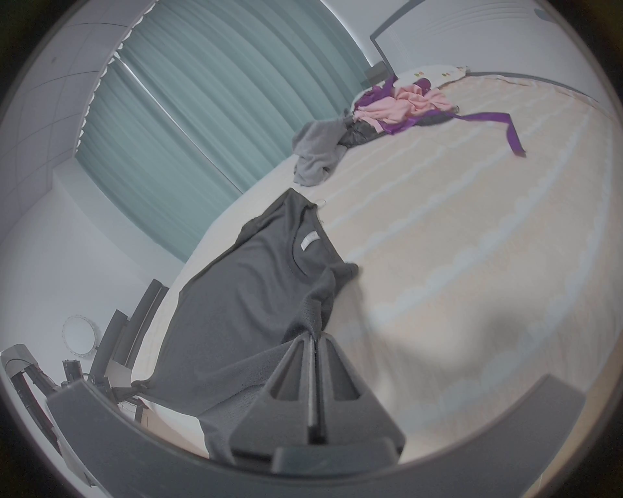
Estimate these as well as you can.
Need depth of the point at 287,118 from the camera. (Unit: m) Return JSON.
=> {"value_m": 1.2}
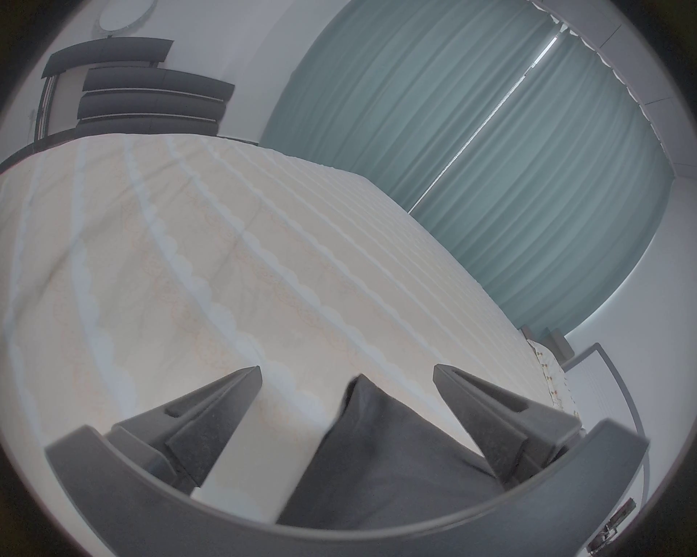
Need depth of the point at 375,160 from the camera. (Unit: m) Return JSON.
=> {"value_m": 1.2}
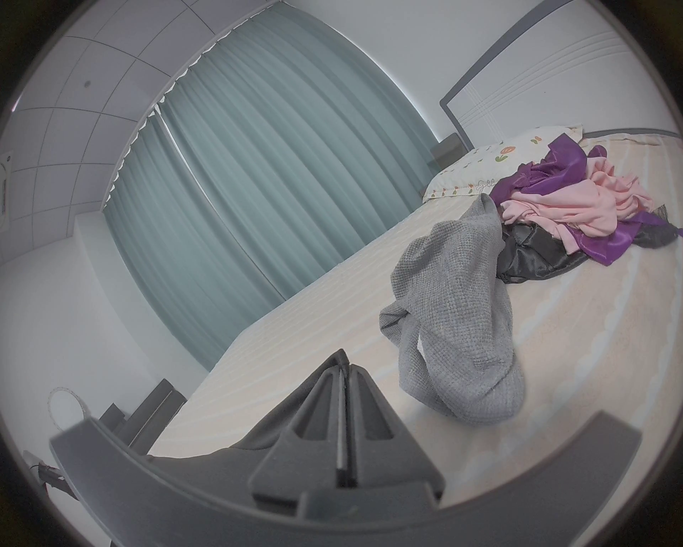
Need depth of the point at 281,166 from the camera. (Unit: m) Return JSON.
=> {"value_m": 1.2}
